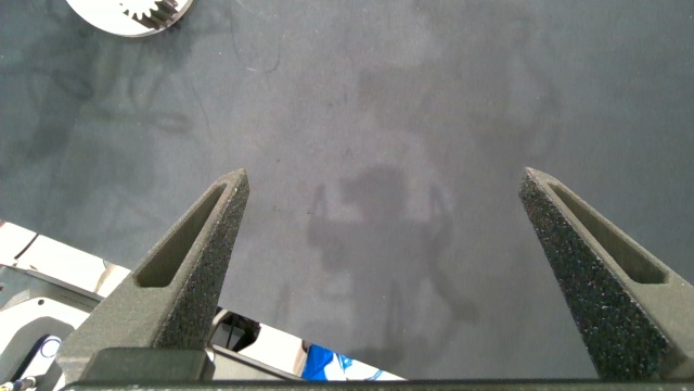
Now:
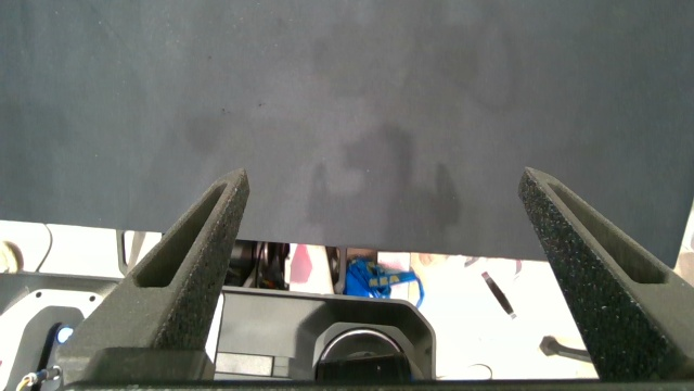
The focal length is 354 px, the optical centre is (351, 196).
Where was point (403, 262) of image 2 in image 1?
hidden
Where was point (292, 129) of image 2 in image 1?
[329, 241]
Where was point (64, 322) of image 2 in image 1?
[53, 334]
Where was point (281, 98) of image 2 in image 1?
[328, 212]
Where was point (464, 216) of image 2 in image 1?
[455, 360]
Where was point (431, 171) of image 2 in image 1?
[438, 312]
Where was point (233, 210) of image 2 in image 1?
on the gripper
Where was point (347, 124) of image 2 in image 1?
[378, 251]
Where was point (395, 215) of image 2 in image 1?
[395, 340]
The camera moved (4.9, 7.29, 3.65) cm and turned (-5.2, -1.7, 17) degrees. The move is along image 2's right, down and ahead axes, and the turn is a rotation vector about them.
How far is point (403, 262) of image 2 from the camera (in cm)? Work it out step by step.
In image 1: hidden, so can't triangulate
Depth by eye ≈ 101.2 cm
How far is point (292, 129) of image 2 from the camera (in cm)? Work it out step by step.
In image 1: (329, 241)
Lens distortion: small
Corrected for the turn = (329, 241) rotated by (5.2, 1.7, -17) degrees = (349, 212)
Shift in y = 212 - 129 = 83 px
Pixels from centre = 212 - 196 = 16 px
Depth = (focal length * move down - pixels from centre * move ahead) / shift = (354 * 7.29 - 16 * 3.65) / 83 = (2580.66 - 58.4) / 83 = 2522.26 / 83 = 30.4 cm
